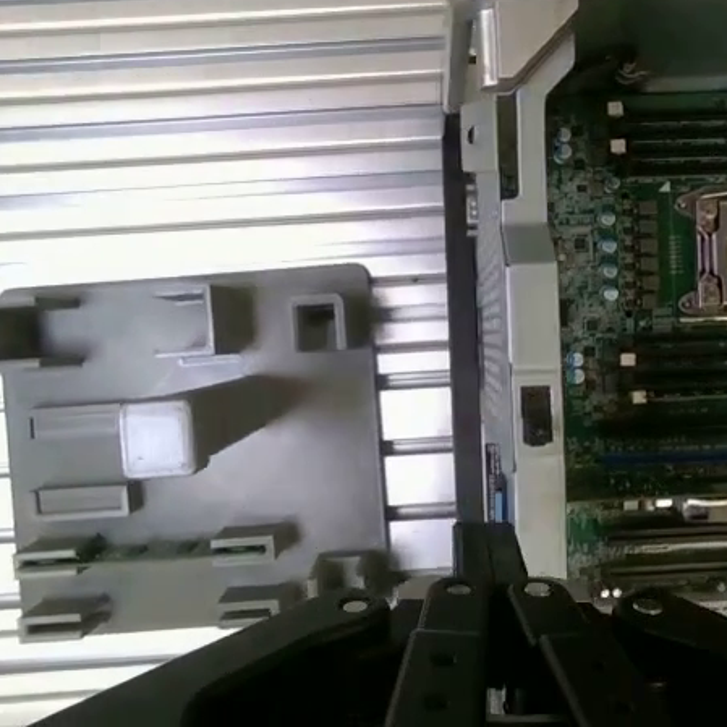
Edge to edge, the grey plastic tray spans twenty-two centimetres.
